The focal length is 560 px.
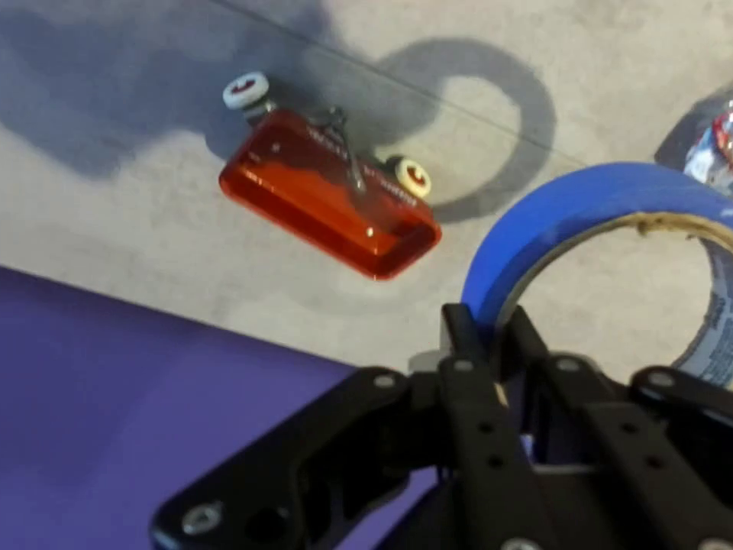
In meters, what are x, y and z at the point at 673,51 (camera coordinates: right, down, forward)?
(0.127, -0.093, 0.230)

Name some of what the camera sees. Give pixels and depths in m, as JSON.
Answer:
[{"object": "red cart", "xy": [326, 202], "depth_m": 0.268}, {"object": "grey tabletop", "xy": [151, 237], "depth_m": 0.334}, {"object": "blue tape", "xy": [601, 187], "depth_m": 0.142}]

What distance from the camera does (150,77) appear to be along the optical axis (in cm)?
25.5

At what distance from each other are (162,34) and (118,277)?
6.97 inches

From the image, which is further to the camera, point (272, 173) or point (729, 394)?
point (272, 173)

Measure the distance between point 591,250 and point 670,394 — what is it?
21.6cm

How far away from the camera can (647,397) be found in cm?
11.6

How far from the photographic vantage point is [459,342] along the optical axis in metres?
0.143

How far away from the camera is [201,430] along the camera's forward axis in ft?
1.214

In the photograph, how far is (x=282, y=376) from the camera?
0.409 metres

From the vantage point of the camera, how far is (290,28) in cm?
23.4

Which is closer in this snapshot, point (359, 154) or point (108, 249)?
point (359, 154)

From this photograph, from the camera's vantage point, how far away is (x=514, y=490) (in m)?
0.081

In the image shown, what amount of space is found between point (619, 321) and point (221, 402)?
27.0 centimetres

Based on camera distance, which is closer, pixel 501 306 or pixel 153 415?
pixel 501 306

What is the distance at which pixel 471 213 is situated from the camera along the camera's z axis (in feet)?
0.991

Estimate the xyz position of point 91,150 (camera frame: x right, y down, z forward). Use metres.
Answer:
(-0.140, -0.063, 0.289)

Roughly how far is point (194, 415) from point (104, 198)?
0.494 feet
